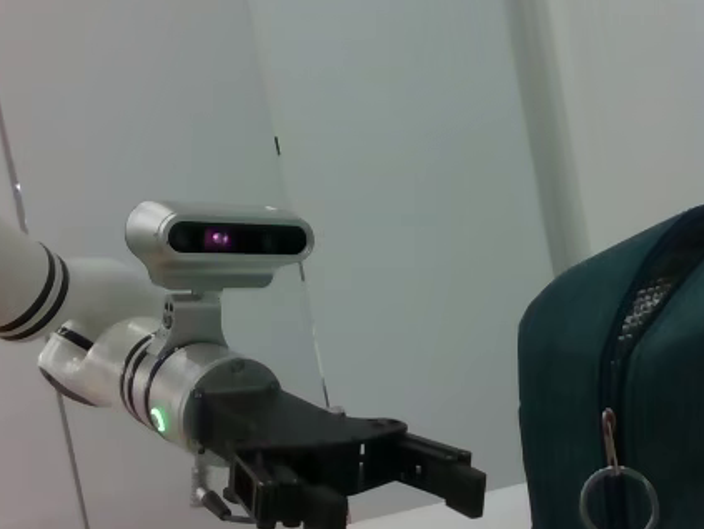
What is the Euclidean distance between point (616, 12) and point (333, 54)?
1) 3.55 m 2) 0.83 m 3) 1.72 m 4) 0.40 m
4)
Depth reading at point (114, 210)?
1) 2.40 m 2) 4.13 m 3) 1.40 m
3)
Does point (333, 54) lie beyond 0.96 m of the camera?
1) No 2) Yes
2)
